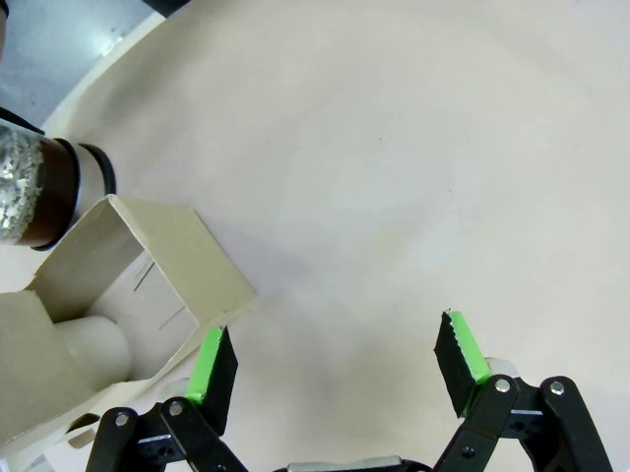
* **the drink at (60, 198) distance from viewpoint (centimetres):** 21.1
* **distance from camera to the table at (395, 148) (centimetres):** 23.5
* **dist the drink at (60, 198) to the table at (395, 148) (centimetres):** 24.1
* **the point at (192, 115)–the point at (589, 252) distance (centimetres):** 32.2
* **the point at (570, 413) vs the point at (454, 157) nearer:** point at (570, 413)
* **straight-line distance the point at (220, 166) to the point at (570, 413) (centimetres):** 24.9
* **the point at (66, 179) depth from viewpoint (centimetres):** 21.4
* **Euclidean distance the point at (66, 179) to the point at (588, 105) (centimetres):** 40.8
